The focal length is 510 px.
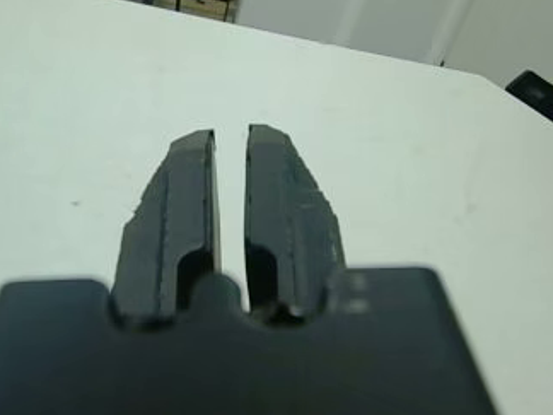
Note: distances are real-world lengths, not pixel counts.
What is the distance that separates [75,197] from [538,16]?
89.45 inches

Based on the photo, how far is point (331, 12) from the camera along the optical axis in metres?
2.448

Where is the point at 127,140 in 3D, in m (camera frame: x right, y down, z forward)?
(-0.086, -0.038, 0.283)

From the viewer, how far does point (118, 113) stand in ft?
1.014

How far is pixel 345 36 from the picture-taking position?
2530 mm

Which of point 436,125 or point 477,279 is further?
point 436,125

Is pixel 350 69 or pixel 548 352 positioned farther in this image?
pixel 350 69

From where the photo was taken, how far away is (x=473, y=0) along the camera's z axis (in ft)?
7.937

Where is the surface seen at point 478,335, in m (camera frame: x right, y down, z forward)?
(0.087, 0.055, 0.234)

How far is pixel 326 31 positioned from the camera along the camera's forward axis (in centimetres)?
249.8

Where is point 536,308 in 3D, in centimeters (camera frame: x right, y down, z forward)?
(12.7, 4.9, 26.6)

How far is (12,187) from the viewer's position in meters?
0.221

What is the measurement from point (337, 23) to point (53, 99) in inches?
93.86

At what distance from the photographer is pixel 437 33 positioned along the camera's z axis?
8.445 feet

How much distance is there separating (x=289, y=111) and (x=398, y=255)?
0.163m

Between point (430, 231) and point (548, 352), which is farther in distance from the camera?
point (430, 231)

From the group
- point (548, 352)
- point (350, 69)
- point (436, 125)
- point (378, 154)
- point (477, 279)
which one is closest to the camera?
point (548, 352)

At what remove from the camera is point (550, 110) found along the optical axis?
1.140m

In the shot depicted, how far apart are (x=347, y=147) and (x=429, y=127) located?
12.5cm

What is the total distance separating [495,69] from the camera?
2.239 metres

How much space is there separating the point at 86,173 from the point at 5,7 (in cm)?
26.2

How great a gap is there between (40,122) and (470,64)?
96.82 inches

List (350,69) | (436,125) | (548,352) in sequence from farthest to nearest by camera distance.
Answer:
(350,69), (436,125), (548,352)
